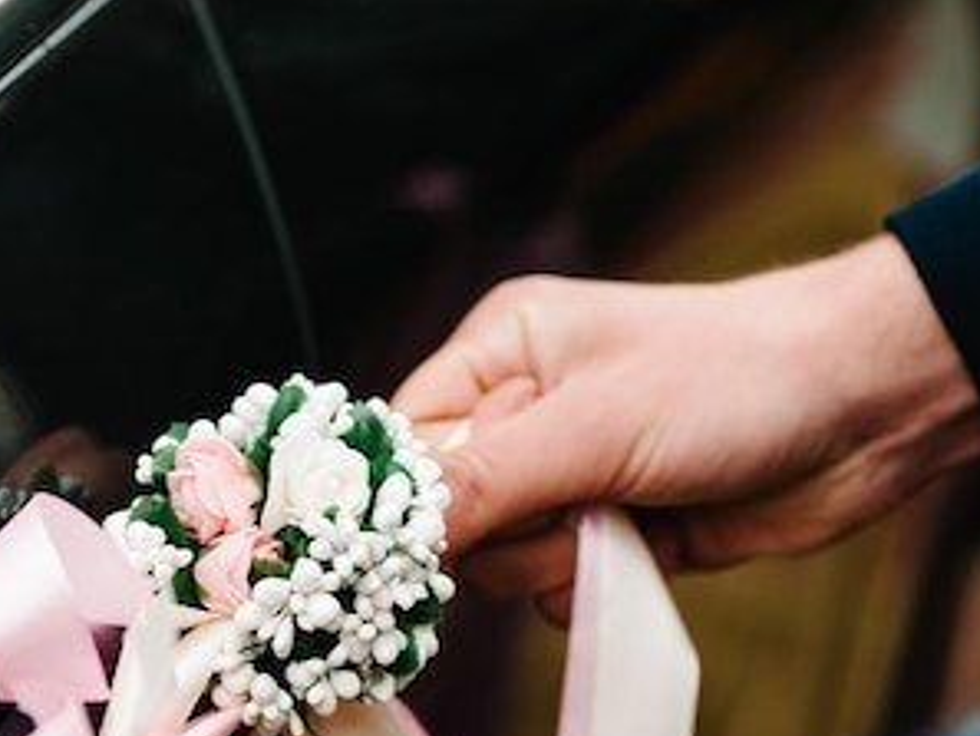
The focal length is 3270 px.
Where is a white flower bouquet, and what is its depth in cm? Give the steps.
Location: (298, 549)
Edges: (232, 404), (367, 701)
Span in pixels = sqrt((367 - 232)^2 + (701 - 404)^2) = 326 px
True span: about 5.8 cm
Distance = focal length * true span / span in pixels = 3270 * 5.8 / 326 = 58.2 cm
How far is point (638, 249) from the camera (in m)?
0.812
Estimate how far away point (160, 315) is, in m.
0.635
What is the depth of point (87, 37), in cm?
62.0
